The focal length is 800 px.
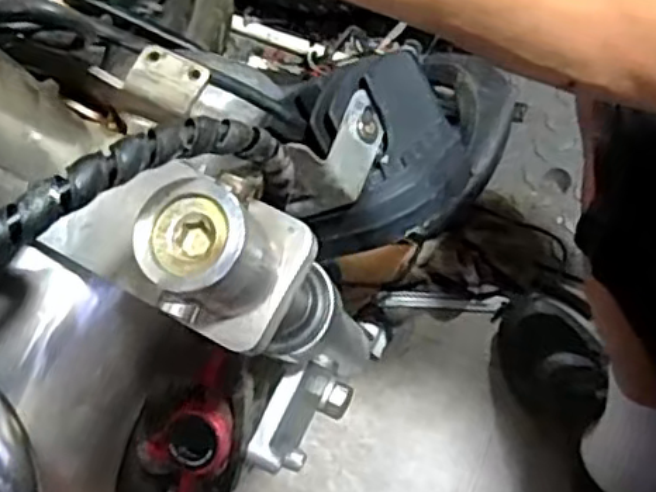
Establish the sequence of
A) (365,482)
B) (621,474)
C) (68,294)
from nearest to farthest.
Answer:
(68,294) → (621,474) → (365,482)

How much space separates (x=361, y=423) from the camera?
2.803 ft

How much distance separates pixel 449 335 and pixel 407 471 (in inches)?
6.45

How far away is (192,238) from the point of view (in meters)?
0.243

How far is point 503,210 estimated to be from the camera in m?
0.942

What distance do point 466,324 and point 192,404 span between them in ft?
1.948

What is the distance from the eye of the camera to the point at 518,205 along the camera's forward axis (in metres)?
0.956

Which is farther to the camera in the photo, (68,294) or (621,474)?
(621,474)

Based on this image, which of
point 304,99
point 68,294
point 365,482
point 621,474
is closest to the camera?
point 68,294

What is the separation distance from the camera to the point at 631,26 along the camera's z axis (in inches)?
11.86

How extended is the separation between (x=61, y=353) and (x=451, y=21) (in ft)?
0.649

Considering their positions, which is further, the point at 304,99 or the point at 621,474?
the point at 621,474

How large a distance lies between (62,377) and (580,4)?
0.239 meters

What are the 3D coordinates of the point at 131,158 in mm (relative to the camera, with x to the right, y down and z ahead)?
(-50, -22, 202)

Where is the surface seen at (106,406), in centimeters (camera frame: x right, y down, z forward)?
(-8.9, 6.5, 32.0)

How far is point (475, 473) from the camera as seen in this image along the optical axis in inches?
32.86

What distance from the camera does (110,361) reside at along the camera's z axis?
314 mm

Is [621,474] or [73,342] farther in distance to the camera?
[621,474]

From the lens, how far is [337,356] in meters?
0.889

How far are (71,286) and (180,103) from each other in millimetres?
90

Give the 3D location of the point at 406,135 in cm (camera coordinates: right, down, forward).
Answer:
(3.1, -4.4, 32.2)

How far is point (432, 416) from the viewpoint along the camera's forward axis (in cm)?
85.9

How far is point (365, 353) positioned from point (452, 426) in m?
0.120
